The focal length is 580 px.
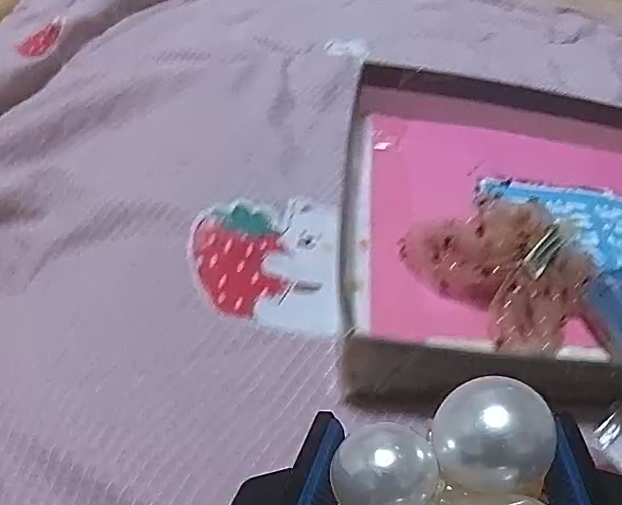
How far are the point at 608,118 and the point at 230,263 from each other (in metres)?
0.29

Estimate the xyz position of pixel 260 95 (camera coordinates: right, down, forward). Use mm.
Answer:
(-36, -104, 380)

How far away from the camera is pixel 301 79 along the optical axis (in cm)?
40.1

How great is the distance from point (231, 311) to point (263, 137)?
13.0 cm

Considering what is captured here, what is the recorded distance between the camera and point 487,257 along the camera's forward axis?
261mm

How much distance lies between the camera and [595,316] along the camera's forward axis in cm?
25.1

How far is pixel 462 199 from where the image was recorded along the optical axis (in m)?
0.33

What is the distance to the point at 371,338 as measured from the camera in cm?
20.8

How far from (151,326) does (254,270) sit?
5.7 centimetres

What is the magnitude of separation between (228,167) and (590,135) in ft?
0.83

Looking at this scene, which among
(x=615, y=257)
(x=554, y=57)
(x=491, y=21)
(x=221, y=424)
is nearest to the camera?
(x=221, y=424)

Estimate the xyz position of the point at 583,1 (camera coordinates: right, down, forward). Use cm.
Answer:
(34.6, -34.6, 67.0)

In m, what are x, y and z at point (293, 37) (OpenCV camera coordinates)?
(-0.019, -0.171, 0.447)

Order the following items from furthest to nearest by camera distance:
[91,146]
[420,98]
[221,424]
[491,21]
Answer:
[491,21] → [420,98] → [91,146] → [221,424]

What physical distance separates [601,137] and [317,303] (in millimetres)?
259

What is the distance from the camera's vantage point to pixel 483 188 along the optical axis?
0.34 m

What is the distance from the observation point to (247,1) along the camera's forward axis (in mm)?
492

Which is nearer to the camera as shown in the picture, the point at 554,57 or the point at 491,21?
the point at 554,57

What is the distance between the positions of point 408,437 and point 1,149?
301 mm

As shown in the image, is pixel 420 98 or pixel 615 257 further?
pixel 420 98

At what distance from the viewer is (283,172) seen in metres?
0.33

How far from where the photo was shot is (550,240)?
0.26 metres

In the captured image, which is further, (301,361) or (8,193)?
(8,193)
